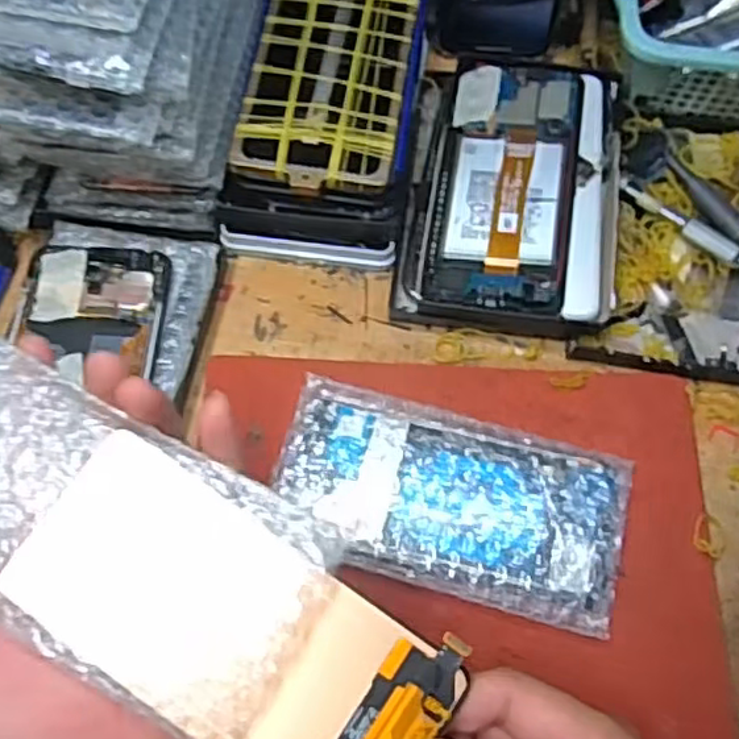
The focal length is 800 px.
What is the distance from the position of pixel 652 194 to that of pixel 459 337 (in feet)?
0.466

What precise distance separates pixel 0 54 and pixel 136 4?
0.060m

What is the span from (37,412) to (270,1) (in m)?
0.294

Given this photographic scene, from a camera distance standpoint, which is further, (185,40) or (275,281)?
(275,281)

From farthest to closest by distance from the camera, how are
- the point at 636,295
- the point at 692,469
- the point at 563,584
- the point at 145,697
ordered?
the point at 636,295
the point at 692,469
the point at 563,584
the point at 145,697

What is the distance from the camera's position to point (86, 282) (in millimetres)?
413

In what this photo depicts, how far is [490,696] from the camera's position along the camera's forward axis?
270 millimetres

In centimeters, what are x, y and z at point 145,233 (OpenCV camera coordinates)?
(-12.3, -7.5, 44.4)

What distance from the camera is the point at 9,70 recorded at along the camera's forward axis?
34.2 centimetres

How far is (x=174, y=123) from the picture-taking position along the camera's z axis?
37.8 centimetres

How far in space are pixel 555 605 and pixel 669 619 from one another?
0.054 metres

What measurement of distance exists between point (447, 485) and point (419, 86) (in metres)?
0.256

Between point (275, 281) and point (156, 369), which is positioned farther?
point (275, 281)

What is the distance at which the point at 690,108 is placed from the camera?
471 mm

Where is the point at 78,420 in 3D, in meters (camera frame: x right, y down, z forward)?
(-0.105, 0.019, 0.289)

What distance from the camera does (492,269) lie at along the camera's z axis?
1.355 feet

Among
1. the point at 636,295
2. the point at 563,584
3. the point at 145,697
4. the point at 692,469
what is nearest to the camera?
the point at 145,697

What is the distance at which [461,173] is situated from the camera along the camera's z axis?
43.7 cm

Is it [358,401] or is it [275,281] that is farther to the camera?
[275,281]

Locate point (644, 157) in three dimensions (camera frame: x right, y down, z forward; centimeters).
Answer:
(15.7, -12.1, 45.7)

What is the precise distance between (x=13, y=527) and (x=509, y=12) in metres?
0.401

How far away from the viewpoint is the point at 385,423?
391 mm

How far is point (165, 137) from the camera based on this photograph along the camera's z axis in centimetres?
37.9
